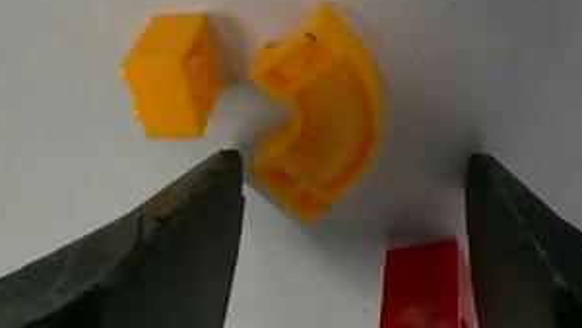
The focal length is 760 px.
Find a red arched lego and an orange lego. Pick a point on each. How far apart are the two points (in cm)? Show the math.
Red arched lego: at (425, 303), depth ~ 15.0 cm
Orange lego: at (171, 70), depth ~ 12.5 cm
Gap across the image ~ 6.3 cm
Depth gap = 15.0 - 12.5 = 2.5 cm
Distance = sqrt(gap across the image**2 + depth gap**2) = sqrt(6.3**2 + 2.5**2) = 6.8 cm
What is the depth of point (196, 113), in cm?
12.9
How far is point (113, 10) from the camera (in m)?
0.135
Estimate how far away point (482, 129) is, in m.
0.144
